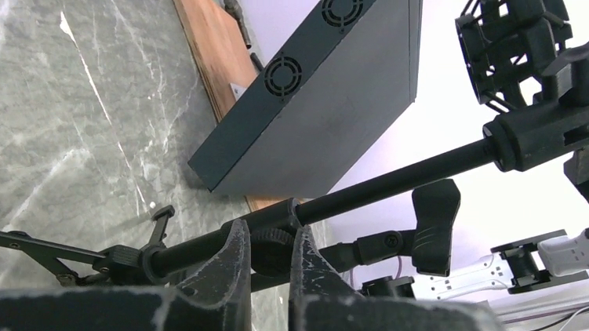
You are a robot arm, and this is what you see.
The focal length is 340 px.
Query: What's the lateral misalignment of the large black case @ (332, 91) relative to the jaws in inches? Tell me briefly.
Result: Looks like 1.8 in to the right.
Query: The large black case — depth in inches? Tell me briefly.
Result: About 14.3 in from the camera.
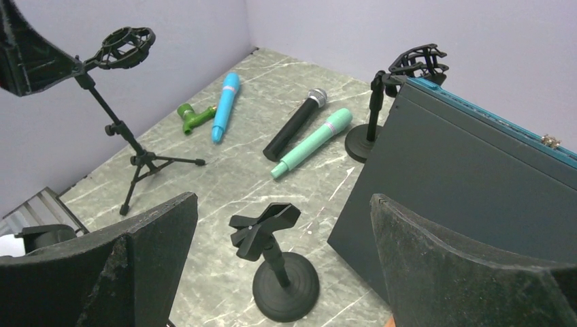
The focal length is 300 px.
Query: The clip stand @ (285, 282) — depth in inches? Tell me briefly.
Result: About 18.0 in from the camera.
